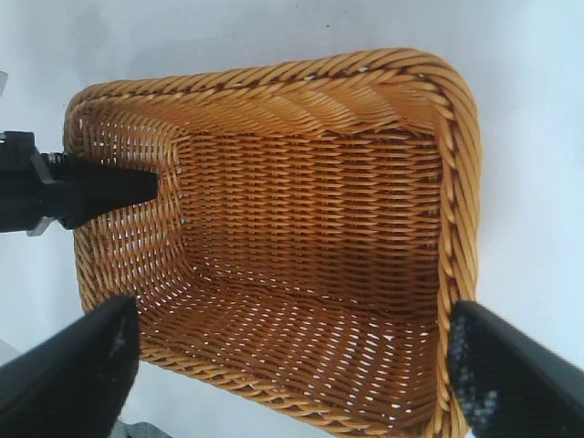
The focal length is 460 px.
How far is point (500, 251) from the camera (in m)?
0.271
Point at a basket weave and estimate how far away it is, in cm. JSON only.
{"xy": [298, 260], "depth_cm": 33.8}
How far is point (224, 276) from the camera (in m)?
0.382
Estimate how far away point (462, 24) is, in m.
0.262
